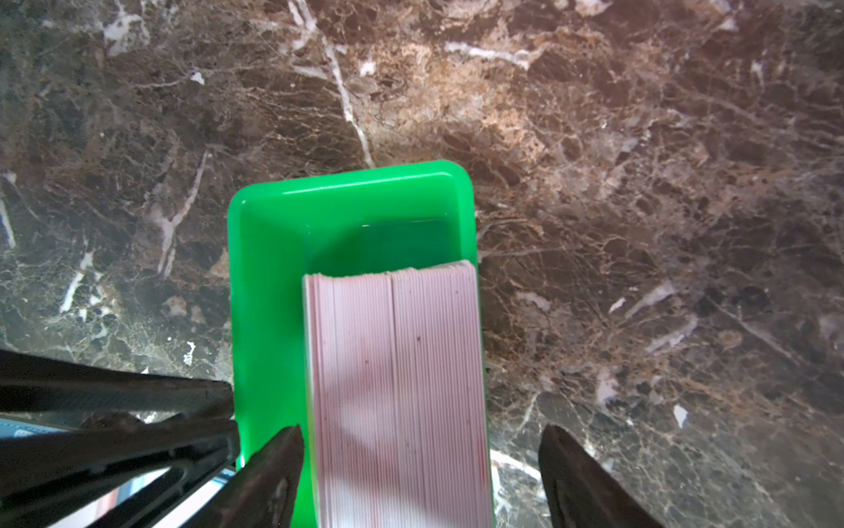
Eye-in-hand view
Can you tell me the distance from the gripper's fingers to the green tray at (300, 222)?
3.8 inches

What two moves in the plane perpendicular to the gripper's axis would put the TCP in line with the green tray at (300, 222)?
2.1 inches to the left, 1.8 inches up

